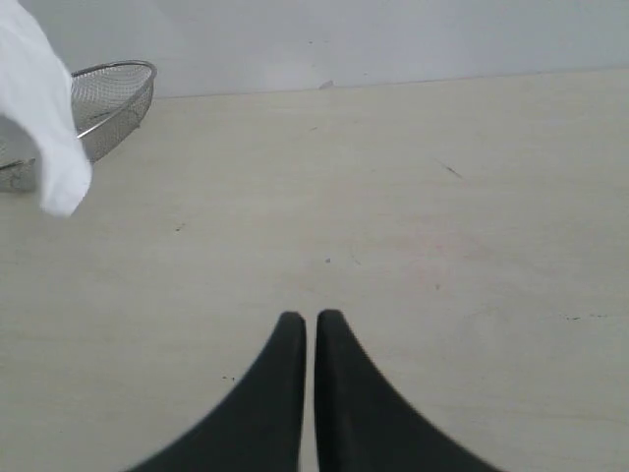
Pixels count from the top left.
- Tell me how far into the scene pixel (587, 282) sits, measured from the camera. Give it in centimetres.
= 33.3
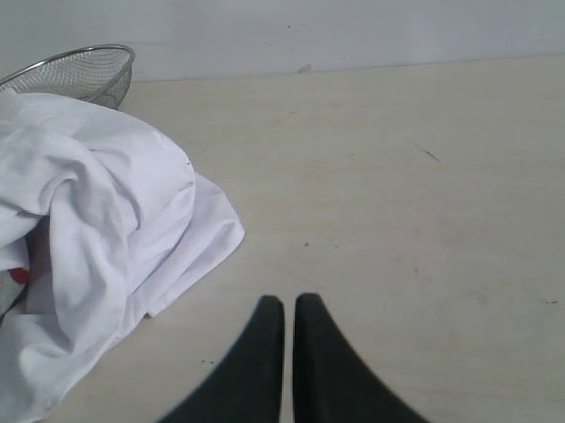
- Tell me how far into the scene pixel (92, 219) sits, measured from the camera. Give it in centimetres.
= 31.8
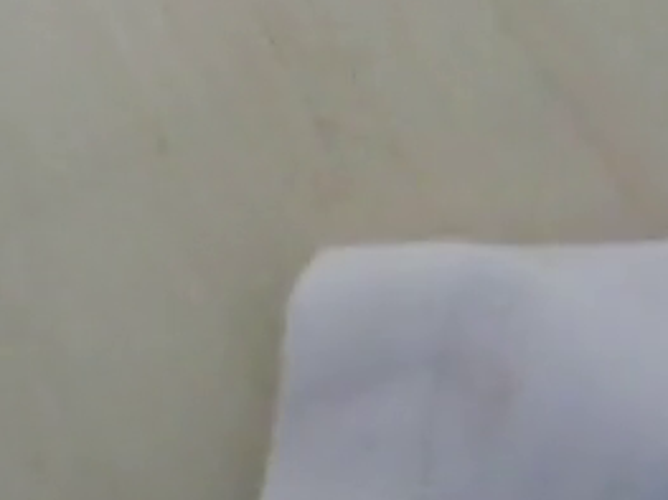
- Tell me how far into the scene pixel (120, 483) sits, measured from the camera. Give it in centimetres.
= 15.6
